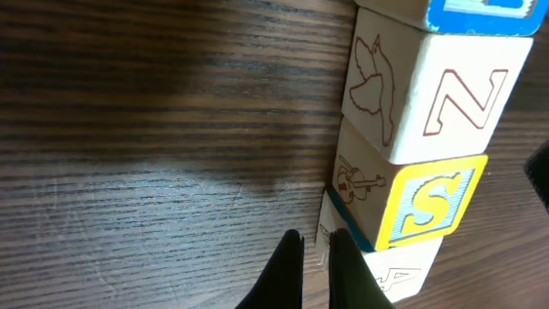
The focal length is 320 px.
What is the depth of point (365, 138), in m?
0.086
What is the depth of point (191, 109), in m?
0.081
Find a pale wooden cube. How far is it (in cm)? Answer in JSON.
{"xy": [431, 81], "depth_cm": 6.4}
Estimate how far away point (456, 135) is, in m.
0.075
